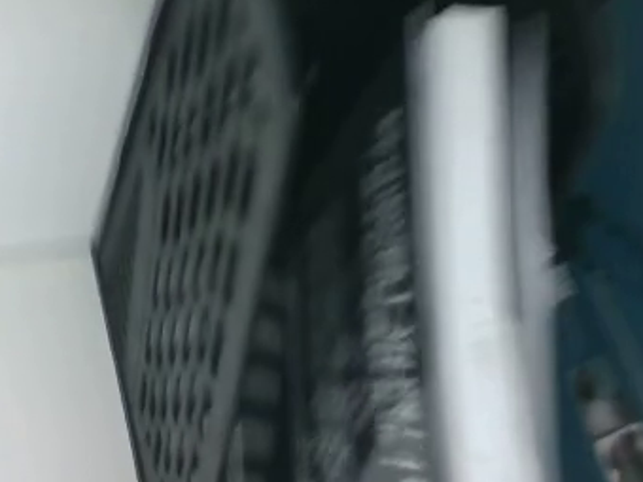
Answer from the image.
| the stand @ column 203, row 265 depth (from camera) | 38 cm |
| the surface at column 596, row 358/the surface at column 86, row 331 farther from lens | the surface at column 86, row 331 |
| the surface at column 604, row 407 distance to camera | 39 cm |
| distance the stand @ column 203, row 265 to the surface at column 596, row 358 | 14 cm |
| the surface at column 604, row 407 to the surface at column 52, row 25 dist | 23 cm |
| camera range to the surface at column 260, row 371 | 36 cm |
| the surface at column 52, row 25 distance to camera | 39 cm |
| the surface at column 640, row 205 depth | 38 cm |
